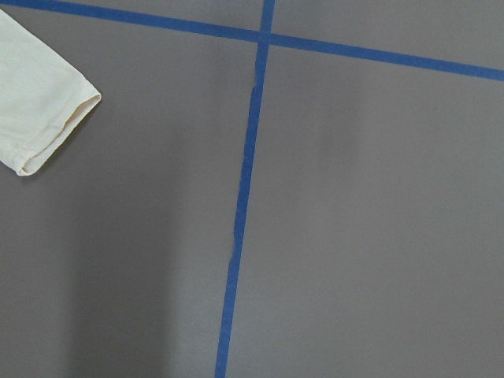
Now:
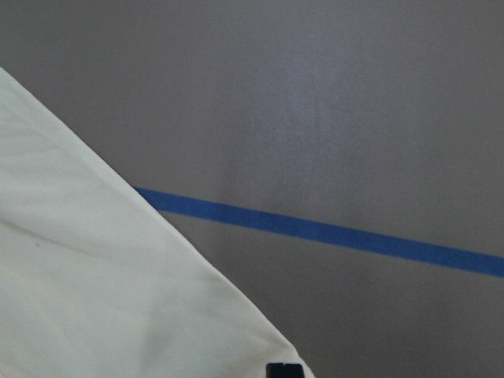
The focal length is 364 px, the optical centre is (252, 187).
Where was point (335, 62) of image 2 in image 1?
out of view
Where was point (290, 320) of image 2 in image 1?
[80, 62]
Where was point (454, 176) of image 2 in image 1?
out of view
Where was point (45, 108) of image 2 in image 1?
out of view
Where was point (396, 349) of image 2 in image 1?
[137, 73]
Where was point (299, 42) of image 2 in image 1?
out of view
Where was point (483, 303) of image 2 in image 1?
[186, 48]
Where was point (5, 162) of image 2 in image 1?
out of view
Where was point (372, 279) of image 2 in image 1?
[126, 38]
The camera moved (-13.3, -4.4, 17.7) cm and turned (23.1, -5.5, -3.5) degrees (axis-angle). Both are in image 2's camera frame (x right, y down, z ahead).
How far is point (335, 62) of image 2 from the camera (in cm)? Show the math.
In image 1: out of view, so can't triangulate
Depth ≈ 22.6 cm
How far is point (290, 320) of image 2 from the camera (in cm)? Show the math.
In image 1: (80, 62)
Lens distortion: small
Without the rotation = (80, 62) rotated by (-23.1, 5.5, 3.5) degrees = (132, 207)
Parallax in x = 132 - 290 = -158 px
Pixels from centre = 132 - 252 = -120 px
Depth = (focal length * move right - pixels from centre * move ahead) / parallax = (364 * (-13.3) - (-120) * 17.7) / (-158) = (-4841.2 - (-2124)) / (-158) = -2717.2 / (-158) = 17.2 cm
